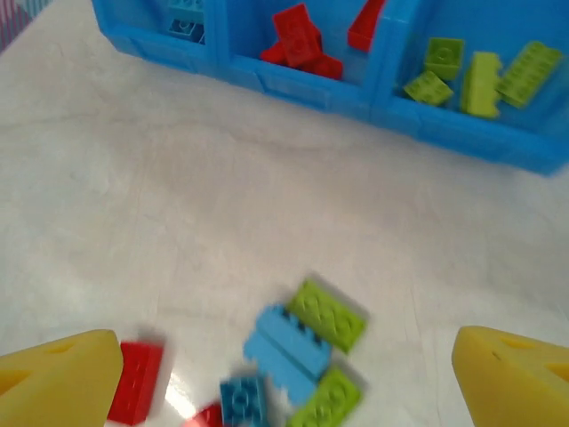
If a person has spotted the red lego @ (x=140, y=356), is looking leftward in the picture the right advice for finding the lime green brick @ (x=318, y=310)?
No.
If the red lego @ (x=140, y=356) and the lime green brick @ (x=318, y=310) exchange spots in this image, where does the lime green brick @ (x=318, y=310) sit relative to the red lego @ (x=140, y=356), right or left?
Left.
